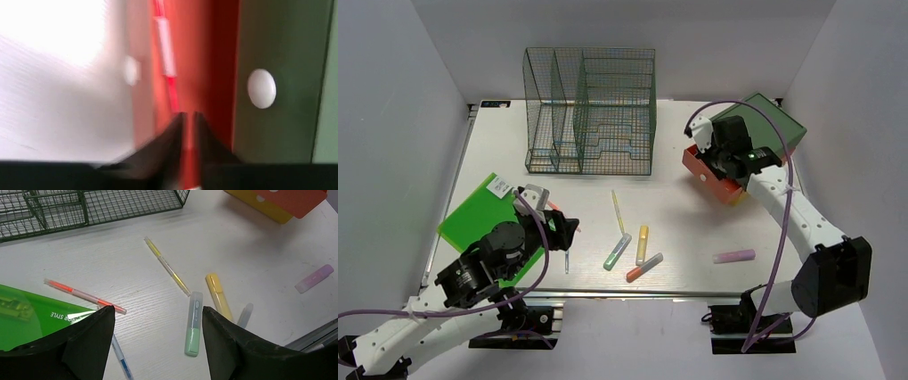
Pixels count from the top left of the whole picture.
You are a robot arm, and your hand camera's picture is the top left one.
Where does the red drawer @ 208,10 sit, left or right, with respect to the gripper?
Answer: Right.
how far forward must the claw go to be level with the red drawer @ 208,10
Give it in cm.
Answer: Around 12.4 cm.
